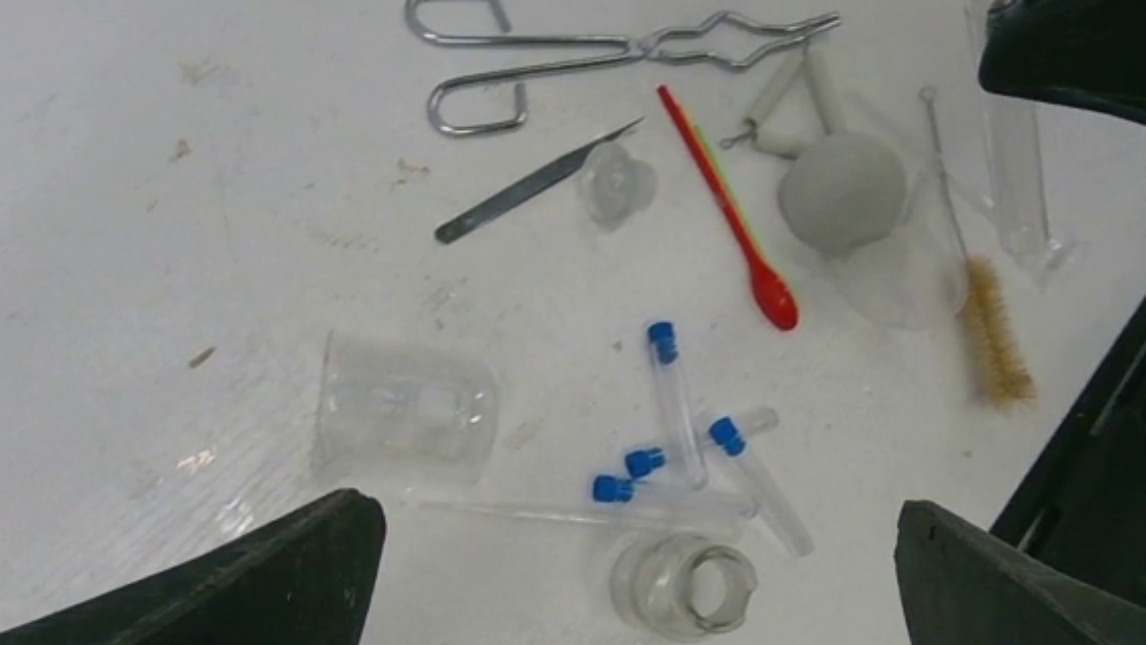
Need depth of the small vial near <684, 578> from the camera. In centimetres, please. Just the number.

34.9

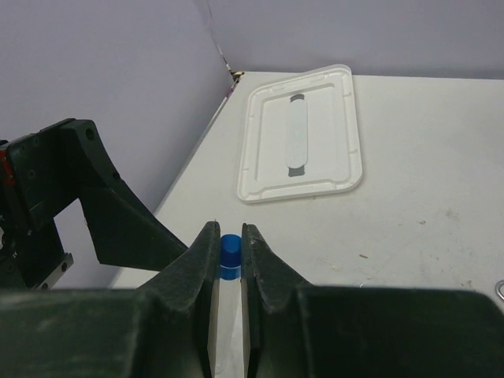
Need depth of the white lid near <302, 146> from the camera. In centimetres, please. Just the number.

62.4

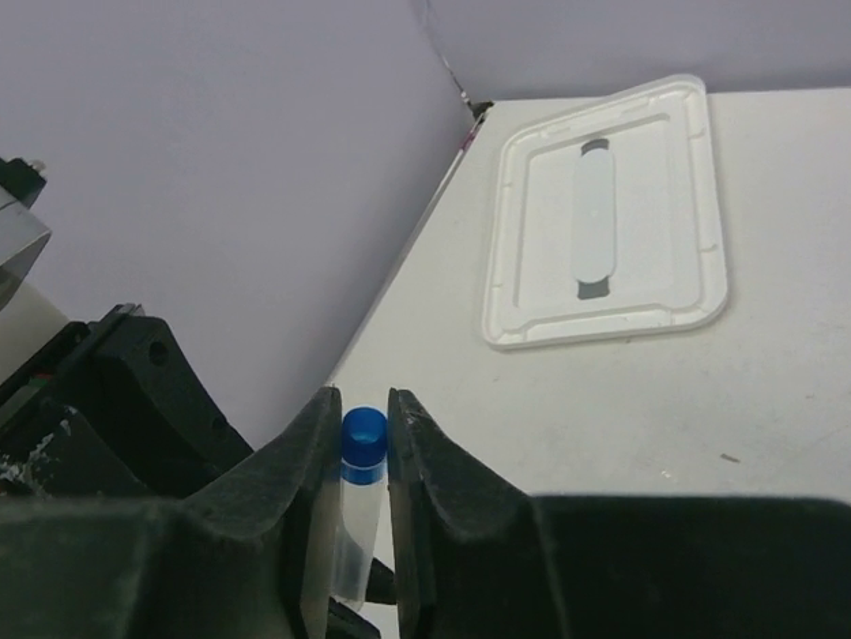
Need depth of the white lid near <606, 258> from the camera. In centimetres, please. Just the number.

55.5

